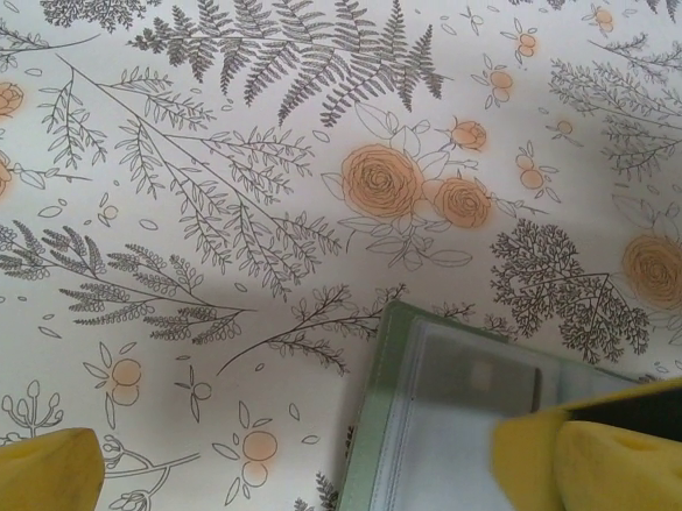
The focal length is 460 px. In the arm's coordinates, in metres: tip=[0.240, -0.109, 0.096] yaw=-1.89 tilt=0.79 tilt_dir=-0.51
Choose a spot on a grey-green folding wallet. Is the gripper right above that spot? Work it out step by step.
Grey-green folding wallet: at (421, 497)
Where the gripper would land: (282, 440)
Error right in the picture: about 0.054 m
Error up in the picture: about -0.022 m
Picture right, in the arm's axes = (cos(yaw), sin(yaw)) = (cos(-1.89), sin(-1.89)) = (-0.314, -0.949)
Picture up, in the arm's axes = (-sin(yaw), cos(yaw)) = (0.949, -0.314)
Move = error right * picture right + error up * picture up = 0.054 * (-0.314, -0.949) + (-0.022) * (0.949, -0.314) = (-0.038, -0.044) m
Target = tip + move = (0.240, -0.109) + (-0.038, -0.044) = (0.202, -0.153) m
Distance to move = sqrt((-0.038)^2 + (-0.044)^2) = 0.058 m
Lined up (within 0.02 m)? 0.058 >= 0.02, so no
